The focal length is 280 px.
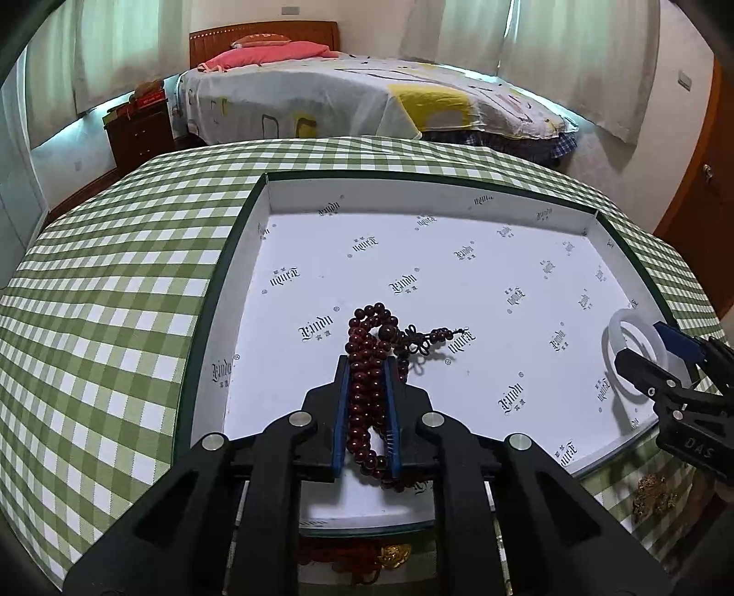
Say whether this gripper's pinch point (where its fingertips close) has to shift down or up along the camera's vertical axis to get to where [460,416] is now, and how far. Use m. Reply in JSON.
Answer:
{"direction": "down", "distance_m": 0.023}

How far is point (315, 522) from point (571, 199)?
42.5 centimetres

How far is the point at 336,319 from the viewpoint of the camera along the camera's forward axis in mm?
151

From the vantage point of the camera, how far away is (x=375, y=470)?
0.311ft

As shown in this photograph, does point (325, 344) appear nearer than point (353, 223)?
Yes

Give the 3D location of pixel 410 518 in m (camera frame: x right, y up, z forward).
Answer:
(0.018, -0.091, 0.088)

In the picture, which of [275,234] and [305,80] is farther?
[305,80]

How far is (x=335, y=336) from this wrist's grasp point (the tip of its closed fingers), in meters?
0.025

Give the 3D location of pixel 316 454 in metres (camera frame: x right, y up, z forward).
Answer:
(-0.013, -0.041, 0.064)

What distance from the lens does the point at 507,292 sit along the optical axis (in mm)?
175

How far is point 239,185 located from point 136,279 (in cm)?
13.7

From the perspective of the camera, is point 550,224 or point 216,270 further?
point 550,224

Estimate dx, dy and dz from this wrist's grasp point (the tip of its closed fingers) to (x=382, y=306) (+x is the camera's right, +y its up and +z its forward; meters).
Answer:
(0.008, 0.029, 0.015)

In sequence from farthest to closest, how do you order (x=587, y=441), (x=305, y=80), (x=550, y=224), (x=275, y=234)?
(x=305, y=80) > (x=550, y=224) > (x=275, y=234) > (x=587, y=441)

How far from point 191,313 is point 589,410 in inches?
9.72

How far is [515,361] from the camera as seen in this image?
14.1 centimetres

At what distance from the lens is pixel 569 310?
0.170m

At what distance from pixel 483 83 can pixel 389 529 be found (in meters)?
1.631

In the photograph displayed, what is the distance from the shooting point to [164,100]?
110.8cm

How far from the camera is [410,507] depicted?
92mm

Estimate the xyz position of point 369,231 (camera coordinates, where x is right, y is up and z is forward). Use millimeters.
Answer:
(1, 46, 201)

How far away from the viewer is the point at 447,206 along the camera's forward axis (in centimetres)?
21.9

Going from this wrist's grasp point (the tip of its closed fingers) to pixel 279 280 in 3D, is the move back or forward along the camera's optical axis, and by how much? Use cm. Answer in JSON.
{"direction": "forward", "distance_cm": 3.4}

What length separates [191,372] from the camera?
90 mm

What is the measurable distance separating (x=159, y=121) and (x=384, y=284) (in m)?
2.033

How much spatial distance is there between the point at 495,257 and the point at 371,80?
16.25 inches

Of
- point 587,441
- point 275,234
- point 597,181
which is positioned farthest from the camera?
point 597,181
